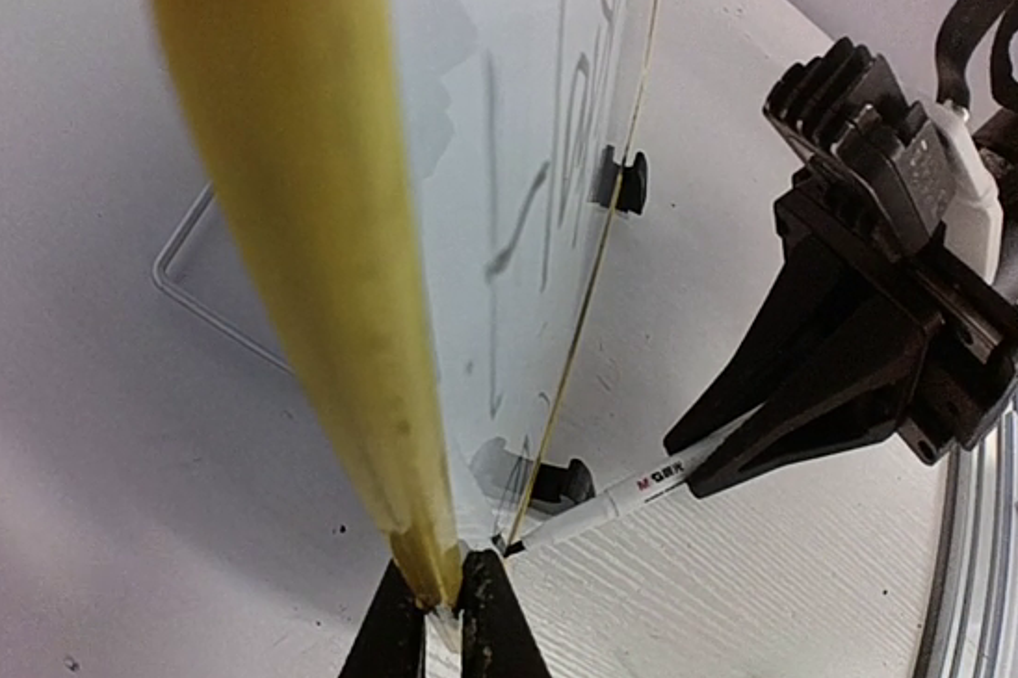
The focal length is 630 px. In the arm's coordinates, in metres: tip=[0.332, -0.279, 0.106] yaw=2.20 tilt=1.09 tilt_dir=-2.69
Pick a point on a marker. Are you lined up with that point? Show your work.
Marker: pixel (665, 476)
Where the gripper would land if it went straight down: (341, 600)
Error right in the picture ≈ 0.086 m
Error up in the picture ≈ 0.034 m
Picture right, in the arm's axes = (cos(yaw), sin(yaw)) = (cos(2.20), sin(2.20)) = (-0.589, 0.808)
Picture up, in the arm's axes = (-sin(yaw), cos(yaw)) = (-0.808, -0.589)
Move = error right · picture right + error up · picture up = 0.086 · (-0.589, 0.808) + 0.034 · (-0.808, -0.589) = (-0.078, 0.049) m
Goal = tip + move = (0.332, -0.279) + (-0.078, 0.049) = (0.254, -0.230) m
Distance to move = √((-0.078)² + 0.049²) = 0.092 m
Lined up (within 0.02 m)? 0.092 ≥ 0.02, so no
